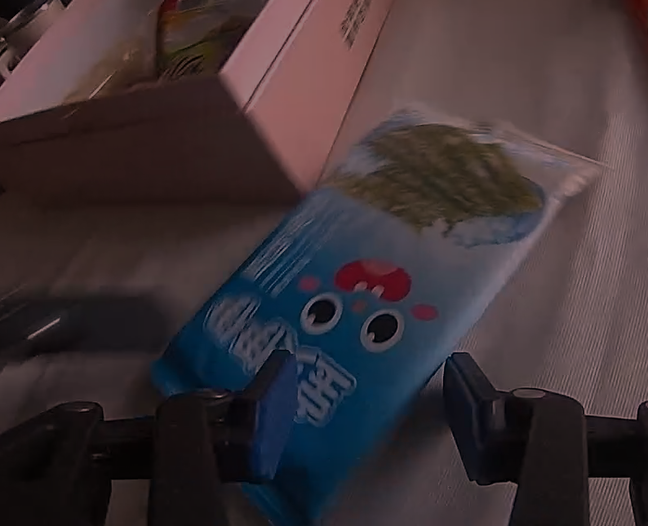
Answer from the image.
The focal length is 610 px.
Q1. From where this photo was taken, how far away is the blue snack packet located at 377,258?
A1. 0.165 m

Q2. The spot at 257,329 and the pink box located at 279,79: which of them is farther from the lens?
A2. the pink box located at 279,79

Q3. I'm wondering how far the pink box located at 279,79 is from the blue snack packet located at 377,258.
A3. 0.094 m

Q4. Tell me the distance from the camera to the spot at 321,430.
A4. 0.148 m

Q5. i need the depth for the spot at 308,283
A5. 0.170 m

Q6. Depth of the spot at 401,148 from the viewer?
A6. 0.188 m

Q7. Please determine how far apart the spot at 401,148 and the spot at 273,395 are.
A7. 0.101 m

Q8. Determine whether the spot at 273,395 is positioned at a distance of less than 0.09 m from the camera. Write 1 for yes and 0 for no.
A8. 0

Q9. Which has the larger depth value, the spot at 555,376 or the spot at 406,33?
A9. the spot at 406,33

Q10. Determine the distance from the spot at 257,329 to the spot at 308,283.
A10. 0.019 m

